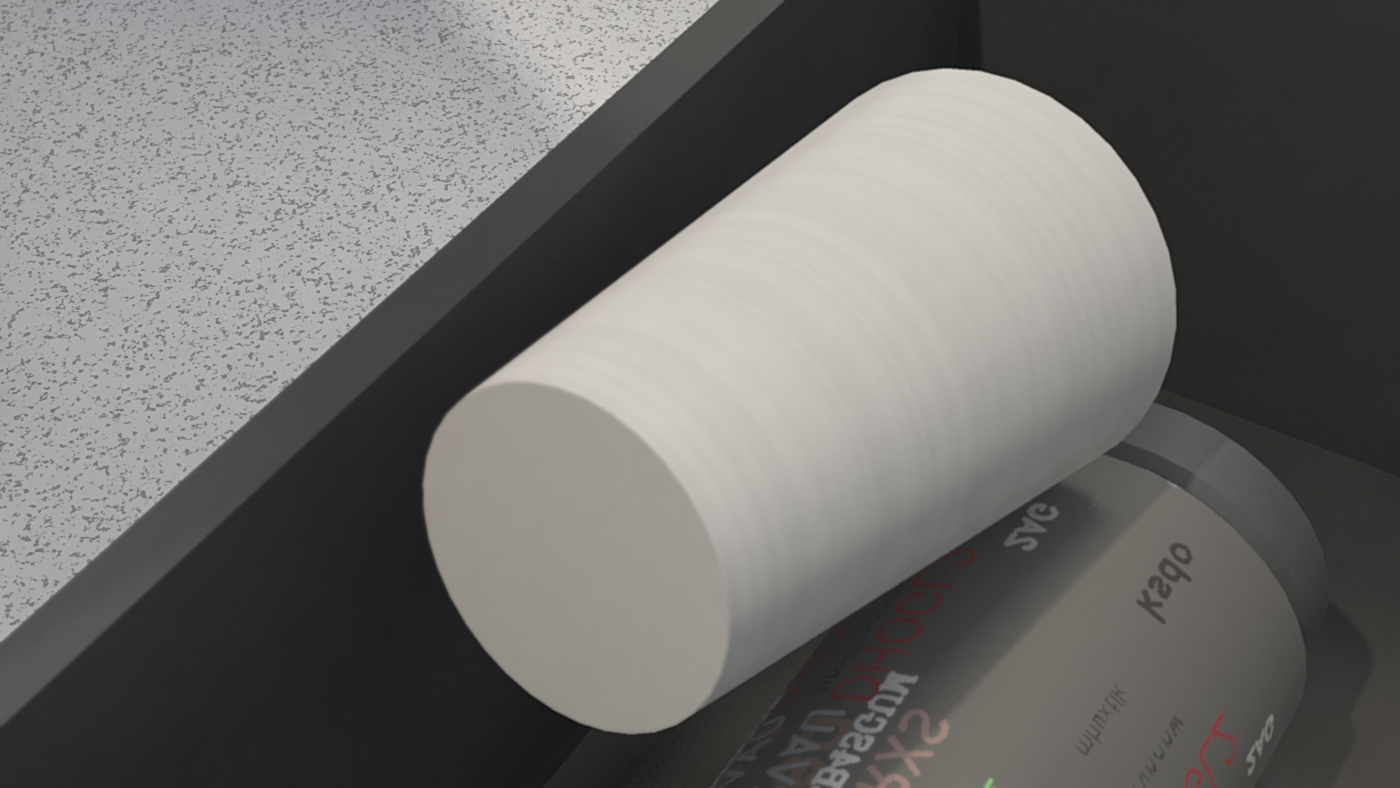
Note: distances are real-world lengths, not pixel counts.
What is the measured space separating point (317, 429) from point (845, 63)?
143 millimetres

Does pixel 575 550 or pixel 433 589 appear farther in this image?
pixel 433 589

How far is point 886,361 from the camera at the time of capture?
0.26 meters

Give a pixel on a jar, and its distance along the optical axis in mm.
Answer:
(1073, 639), 309 mm

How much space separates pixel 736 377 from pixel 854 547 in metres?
0.03

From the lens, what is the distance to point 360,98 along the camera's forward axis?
541mm

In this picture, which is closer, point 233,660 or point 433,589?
point 233,660

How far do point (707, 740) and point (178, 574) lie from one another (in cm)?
14.5

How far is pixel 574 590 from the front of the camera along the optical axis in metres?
0.26

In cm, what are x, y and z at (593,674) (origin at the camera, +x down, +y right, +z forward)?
(3.5, -1.3, 26.0)

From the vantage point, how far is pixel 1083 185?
29.8 cm

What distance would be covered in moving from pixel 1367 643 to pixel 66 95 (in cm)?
35.0

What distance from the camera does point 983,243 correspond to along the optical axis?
0.28 m

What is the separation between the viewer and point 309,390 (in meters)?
0.28

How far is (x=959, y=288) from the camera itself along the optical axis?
275 mm

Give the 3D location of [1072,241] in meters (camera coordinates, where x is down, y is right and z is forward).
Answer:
(-0.021, 0.052, 0.292)

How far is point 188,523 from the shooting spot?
265 millimetres

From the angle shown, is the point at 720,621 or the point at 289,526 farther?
the point at 289,526
